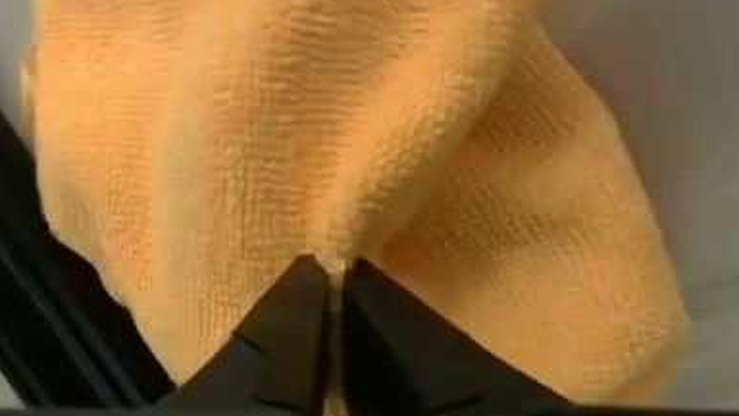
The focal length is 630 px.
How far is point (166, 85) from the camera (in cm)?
13.6
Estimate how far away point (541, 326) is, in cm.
12.2
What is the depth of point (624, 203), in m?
0.119
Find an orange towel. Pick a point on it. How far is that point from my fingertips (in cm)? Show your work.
Where the fingertips would meet: at (337, 290), depth ≈ 11.0 cm
Orange towel: at (306, 95), depth ≈ 11.4 cm
Ahead = object depth - fingertip depth = 11.4 - 11.0 = 0.4 cm
Right of the fingertips ≈ -0.5 cm
Down from the fingertips ≈ -3.5 cm
Straight-line distance = √(ahead² + right² + down²) = √(0.4² + (-0.5)² + (-3.5)²) = 3.6 cm
